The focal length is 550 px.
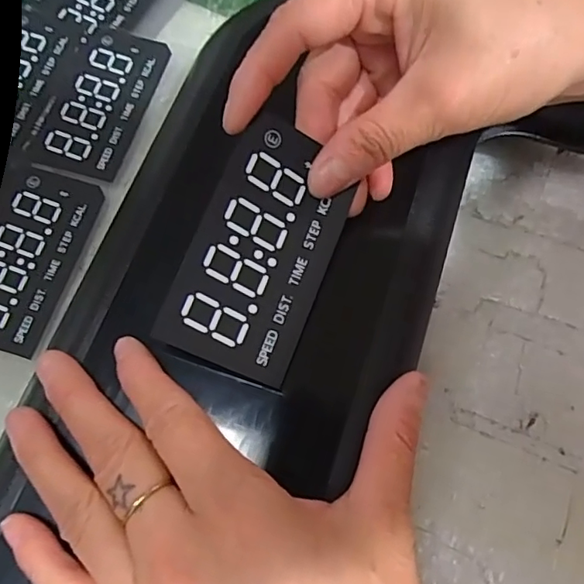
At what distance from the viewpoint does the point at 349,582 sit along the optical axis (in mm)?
151

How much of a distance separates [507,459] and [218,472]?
14.3 centimetres

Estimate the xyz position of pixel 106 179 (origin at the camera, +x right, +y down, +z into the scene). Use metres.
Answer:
(-0.095, -0.058, 0.283)

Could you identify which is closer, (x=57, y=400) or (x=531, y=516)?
(x=57, y=400)

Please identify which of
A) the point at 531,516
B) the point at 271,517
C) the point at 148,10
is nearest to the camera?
the point at 271,517

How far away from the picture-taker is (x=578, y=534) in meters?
0.230

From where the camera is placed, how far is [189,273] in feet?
0.642

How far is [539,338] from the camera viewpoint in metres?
0.255

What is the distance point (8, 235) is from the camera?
0.884 ft

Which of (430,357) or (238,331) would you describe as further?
(430,357)

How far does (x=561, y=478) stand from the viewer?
0.774 ft

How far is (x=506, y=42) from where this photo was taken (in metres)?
0.185

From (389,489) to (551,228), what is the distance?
0.171 m

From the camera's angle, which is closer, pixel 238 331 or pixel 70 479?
pixel 70 479

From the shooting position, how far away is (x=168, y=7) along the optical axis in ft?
1.067

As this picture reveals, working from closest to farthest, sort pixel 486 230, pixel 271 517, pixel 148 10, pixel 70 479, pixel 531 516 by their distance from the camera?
pixel 271 517 < pixel 70 479 < pixel 531 516 < pixel 486 230 < pixel 148 10

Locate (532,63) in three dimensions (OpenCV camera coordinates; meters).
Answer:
(0.082, -0.078, 0.188)

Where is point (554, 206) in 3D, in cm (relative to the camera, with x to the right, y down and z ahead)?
(13.7, -4.5, 28.7)

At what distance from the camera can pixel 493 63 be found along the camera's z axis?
0.608ft

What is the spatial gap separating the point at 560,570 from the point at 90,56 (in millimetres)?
341

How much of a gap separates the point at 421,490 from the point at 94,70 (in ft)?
0.897

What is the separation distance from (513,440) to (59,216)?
239mm

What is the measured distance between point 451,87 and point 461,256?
4.13 inches
